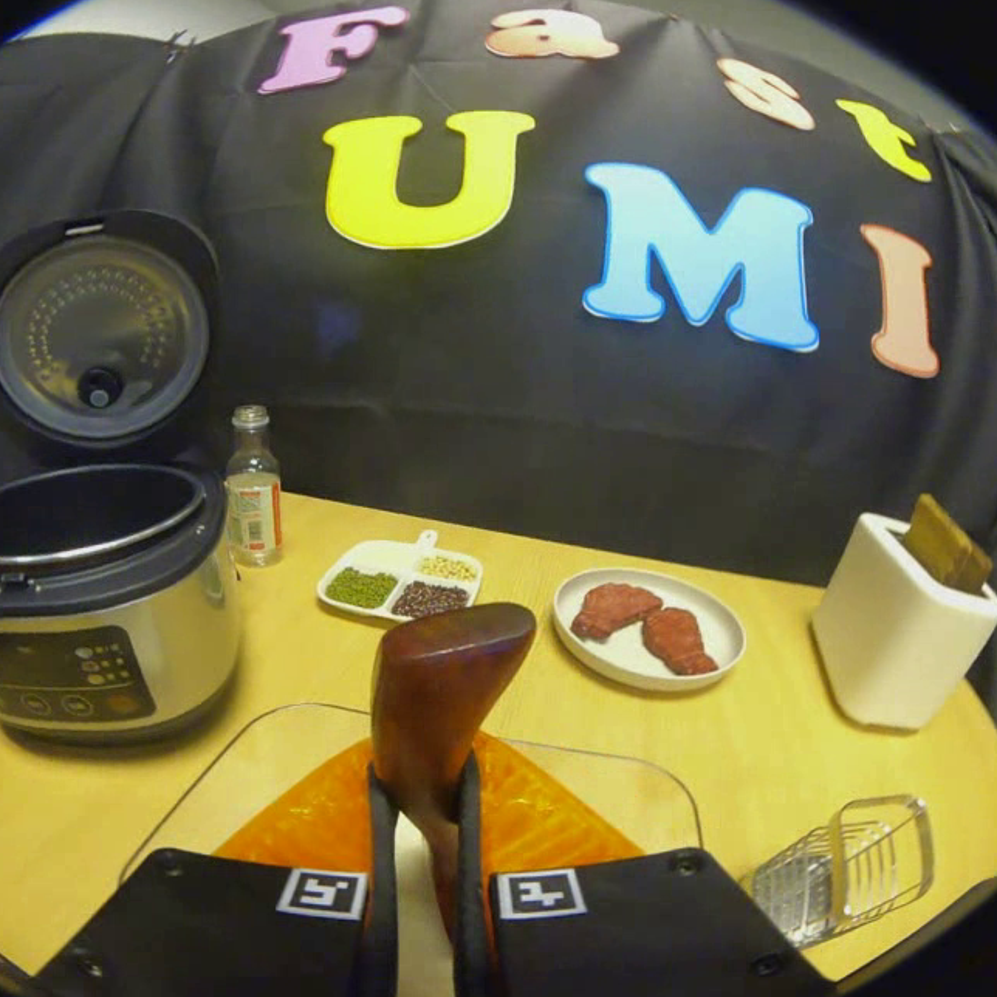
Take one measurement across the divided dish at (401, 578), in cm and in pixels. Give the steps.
True size ≈ 18.9 cm
Edge pixels: (317, 591), (482, 566)
Size in the image = √((482 − 317)² + (591 − 566)²) = 167 px
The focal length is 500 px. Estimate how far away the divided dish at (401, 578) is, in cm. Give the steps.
Distance from the camera = focal length × true size / size in the image = 500 × 18.9 / 167 = 56.6 cm
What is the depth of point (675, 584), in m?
0.505
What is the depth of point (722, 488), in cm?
68.2
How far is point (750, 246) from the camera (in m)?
0.521
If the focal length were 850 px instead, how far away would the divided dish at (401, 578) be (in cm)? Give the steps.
Distance from the camera = focal length × true size / size in the image = 850 × 18.9 / 167 = 96.2 cm
